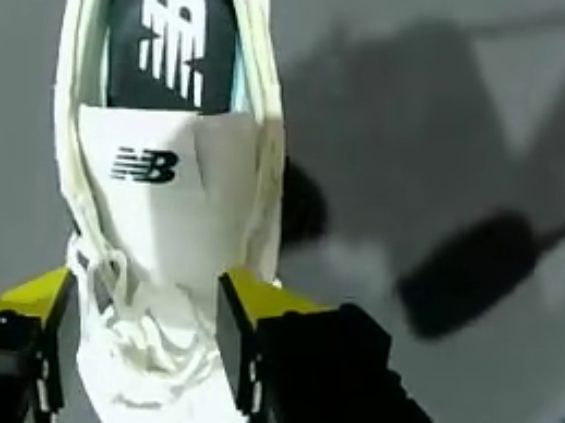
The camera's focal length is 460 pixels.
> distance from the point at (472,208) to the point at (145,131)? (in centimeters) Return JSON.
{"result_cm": 20.9}
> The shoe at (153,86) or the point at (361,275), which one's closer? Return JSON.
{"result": "shoe at (153,86)"}
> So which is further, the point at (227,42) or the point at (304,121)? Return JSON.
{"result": "point at (304,121)"}
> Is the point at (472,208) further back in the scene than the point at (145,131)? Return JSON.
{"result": true}
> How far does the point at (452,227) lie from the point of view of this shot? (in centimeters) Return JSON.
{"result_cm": 27.4}
